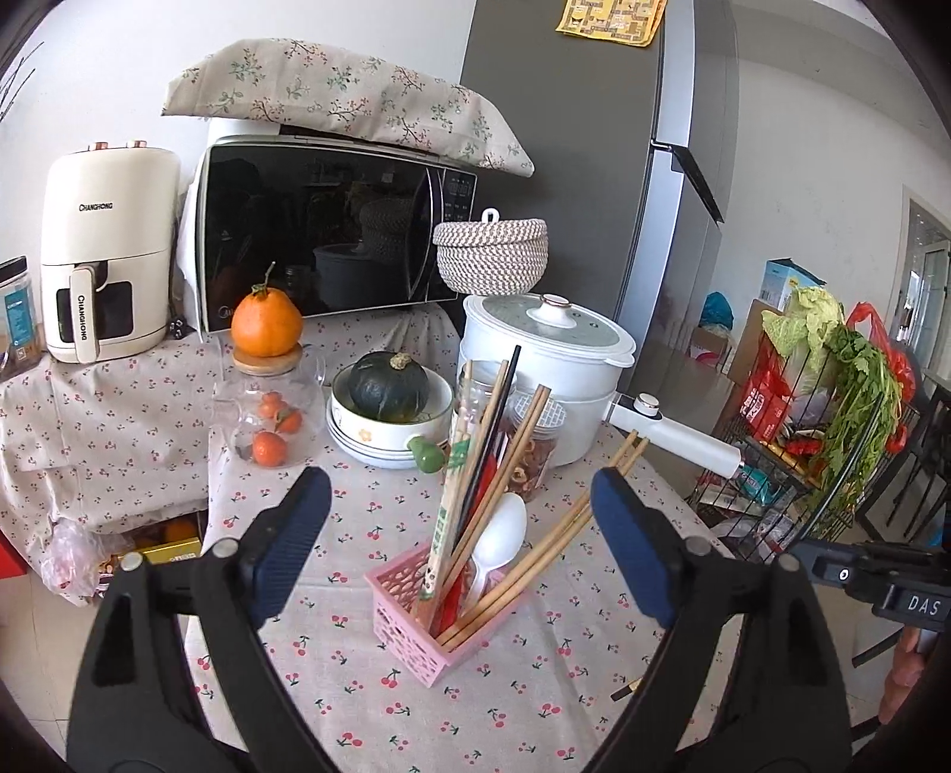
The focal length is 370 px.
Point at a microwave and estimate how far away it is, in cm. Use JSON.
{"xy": [322, 231], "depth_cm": 44.8}
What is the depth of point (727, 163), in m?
0.761
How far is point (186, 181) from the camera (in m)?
0.457
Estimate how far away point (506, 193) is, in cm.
74.5
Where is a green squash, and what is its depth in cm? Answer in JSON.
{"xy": [390, 386], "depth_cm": 40.6}
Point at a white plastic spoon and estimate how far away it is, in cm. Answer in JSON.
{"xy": [503, 535], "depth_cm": 21.1}
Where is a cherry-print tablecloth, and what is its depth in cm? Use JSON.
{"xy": [535, 684], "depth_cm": 20.8}
